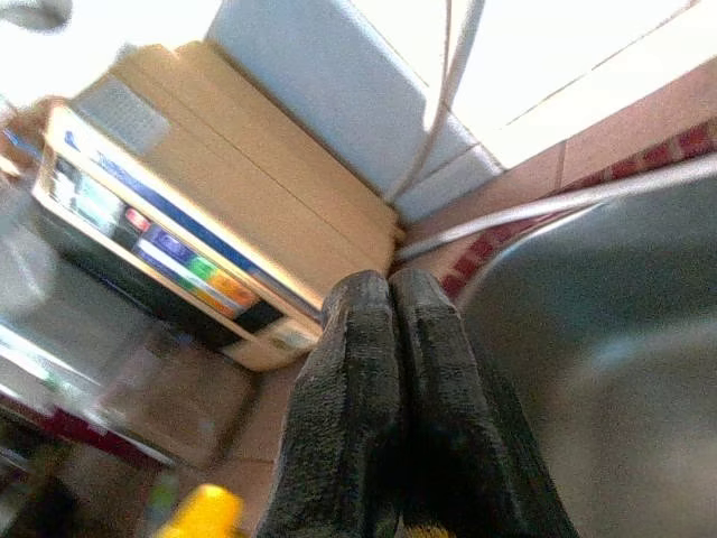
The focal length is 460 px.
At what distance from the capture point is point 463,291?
1.118 ft

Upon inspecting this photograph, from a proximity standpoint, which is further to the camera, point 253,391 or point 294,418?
point 253,391

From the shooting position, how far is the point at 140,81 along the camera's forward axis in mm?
323

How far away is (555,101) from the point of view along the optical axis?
328mm

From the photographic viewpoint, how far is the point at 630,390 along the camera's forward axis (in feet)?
1.100

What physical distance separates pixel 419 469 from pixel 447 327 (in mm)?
21

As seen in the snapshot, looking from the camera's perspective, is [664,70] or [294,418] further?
[664,70]

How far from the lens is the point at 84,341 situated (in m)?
0.453

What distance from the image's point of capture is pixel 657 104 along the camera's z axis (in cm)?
28.3

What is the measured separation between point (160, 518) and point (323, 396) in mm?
572

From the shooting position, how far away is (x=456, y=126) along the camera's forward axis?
374mm

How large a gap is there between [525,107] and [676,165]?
125 millimetres

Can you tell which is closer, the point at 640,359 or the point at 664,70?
the point at 664,70

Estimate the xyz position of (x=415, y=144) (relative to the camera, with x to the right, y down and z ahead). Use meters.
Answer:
(0.053, -0.105, 0.403)

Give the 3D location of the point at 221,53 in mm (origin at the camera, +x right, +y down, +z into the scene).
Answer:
(-123, -191, 412)

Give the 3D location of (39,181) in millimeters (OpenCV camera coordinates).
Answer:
(-255, -64, 361)

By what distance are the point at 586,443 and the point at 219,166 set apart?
34.7 cm

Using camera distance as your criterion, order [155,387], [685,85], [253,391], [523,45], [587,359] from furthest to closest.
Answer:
[253,391] → [155,387] → [587,359] → [523,45] → [685,85]

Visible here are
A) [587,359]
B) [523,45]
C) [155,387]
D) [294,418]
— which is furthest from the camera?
[155,387]

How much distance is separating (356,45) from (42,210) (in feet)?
1.009

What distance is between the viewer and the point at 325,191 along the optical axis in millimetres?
391

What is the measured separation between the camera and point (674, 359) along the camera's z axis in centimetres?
31.9

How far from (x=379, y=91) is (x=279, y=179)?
0.372ft
